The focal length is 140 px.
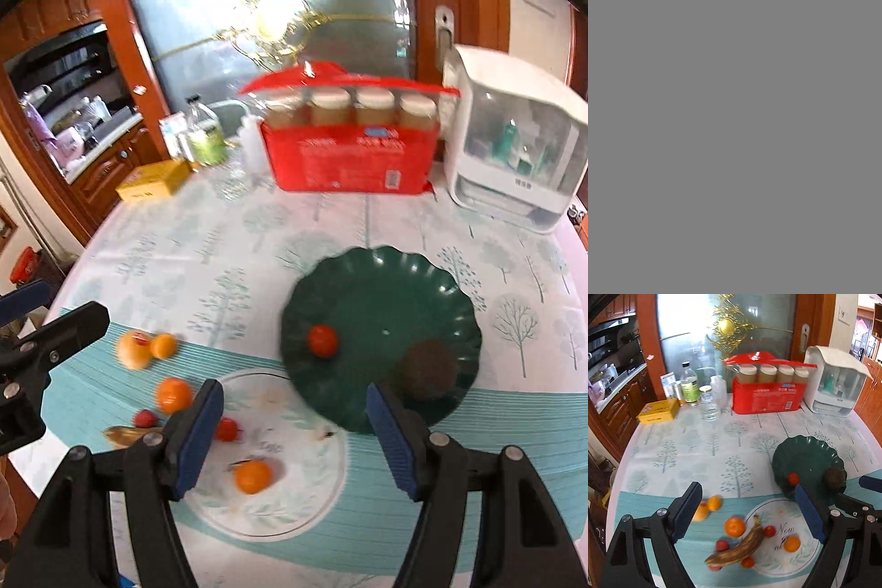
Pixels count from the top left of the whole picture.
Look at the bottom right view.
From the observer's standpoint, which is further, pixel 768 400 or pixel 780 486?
pixel 768 400

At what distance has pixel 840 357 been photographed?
0.338m

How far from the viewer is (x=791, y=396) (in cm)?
47.6

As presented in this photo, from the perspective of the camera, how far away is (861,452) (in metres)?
0.387

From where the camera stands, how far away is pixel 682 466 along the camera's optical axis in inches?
15.38

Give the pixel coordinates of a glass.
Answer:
(708,405)

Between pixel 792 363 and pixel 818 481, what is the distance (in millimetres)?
390

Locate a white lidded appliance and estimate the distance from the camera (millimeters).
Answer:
(836,389), 439 millimeters

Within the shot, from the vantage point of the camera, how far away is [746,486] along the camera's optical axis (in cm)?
34.6

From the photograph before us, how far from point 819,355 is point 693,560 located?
2.408 ft

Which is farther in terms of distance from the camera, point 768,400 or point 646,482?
point 768,400

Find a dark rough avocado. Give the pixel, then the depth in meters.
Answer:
[834, 477], 0.281 meters

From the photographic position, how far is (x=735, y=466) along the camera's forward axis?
0.387 metres

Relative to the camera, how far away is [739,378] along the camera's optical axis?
1.349ft

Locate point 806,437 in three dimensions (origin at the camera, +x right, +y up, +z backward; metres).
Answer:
(0.236, 0.015, -0.417)

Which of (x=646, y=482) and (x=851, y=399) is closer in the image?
(x=646, y=482)

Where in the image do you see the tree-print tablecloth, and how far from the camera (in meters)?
(702, 452), 0.423 meters

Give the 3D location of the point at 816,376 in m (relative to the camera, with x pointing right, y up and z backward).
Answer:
(0.311, 0.256, -0.430)

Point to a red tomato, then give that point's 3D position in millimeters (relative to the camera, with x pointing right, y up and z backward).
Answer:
[793,478], at (146, -94, -319)

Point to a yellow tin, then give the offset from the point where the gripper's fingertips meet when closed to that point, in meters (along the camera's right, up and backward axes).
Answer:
(658, 411), offset (-0.330, 0.163, -0.382)

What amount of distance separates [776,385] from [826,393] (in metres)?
0.228

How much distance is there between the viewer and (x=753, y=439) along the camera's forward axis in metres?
0.450

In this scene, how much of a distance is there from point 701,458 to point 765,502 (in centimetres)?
21.9
